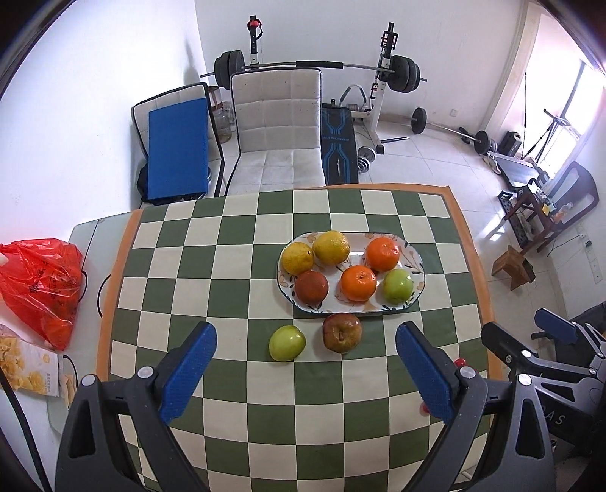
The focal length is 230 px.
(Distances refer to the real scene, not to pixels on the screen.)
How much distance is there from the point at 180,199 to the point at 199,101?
442 millimetres

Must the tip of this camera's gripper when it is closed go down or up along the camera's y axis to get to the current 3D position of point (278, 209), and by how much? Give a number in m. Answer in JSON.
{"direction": "up", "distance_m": 0.140}

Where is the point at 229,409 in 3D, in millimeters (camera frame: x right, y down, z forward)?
(-127, 257, 316)

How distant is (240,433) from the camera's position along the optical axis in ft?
0.972

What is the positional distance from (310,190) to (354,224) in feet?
0.445

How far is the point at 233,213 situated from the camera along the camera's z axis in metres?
0.500

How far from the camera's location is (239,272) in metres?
0.435

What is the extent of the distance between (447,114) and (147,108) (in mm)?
2666

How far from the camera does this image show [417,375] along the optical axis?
0.283ft

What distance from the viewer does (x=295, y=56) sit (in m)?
1.392

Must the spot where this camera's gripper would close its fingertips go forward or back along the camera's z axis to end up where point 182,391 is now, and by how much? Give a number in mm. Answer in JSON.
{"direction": "back", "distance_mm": 58}

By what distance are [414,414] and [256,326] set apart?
1.083 feet

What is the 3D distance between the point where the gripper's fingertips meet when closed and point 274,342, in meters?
0.229

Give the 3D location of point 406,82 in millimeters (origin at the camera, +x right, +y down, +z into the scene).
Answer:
(742, -1276, 1228)

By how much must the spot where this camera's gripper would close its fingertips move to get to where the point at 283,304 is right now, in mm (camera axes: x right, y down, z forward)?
(-38, 50, 277)

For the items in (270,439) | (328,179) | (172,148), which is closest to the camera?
(270,439)

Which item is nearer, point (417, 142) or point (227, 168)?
point (227, 168)

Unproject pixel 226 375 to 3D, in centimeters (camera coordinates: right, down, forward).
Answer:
(-13.4, 20.3, 34.5)

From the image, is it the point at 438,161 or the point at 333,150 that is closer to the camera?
the point at 333,150

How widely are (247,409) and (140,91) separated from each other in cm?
138.6

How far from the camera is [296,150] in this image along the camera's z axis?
41.61 inches

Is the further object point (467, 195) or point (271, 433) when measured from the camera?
point (467, 195)

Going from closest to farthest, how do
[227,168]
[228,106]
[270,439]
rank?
1. [270,439]
2. [227,168]
3. [228,106]

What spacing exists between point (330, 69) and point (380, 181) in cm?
111.1

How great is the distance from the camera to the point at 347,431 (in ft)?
0.991

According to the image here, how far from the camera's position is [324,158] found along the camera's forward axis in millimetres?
1458

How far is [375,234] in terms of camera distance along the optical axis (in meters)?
0.446
